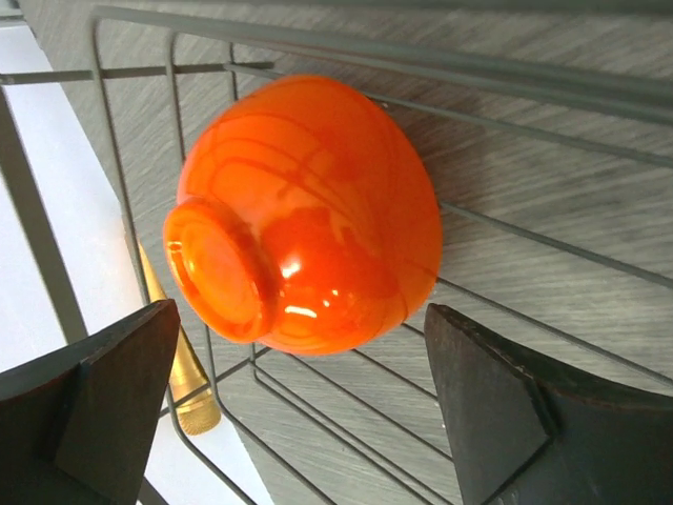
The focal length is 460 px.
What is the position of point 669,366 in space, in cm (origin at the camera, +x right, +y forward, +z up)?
(11.0, 15.6, -3.8)

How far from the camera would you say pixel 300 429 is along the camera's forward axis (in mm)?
337

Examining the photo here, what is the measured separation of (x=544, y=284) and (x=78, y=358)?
15.3 cm

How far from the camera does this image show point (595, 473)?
65 mm

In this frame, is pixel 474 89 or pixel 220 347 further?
pixel 220 347

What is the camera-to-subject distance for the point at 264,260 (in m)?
0.137

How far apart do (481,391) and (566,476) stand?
33mm

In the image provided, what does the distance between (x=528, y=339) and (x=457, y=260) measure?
41mm

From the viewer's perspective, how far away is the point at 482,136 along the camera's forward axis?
6.37 inches

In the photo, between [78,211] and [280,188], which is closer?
[280,188]

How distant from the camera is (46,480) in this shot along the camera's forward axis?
0.236ft

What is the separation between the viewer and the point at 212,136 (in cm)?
14.6

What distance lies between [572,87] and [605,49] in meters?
0.012

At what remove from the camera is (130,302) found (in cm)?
43.7

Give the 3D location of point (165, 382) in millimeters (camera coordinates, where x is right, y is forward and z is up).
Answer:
(-52, 134, -39)

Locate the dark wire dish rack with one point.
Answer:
(20,200)

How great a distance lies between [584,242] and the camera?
0.156 meters

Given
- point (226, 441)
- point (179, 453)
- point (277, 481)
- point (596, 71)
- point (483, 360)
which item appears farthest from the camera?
point (226, 441)
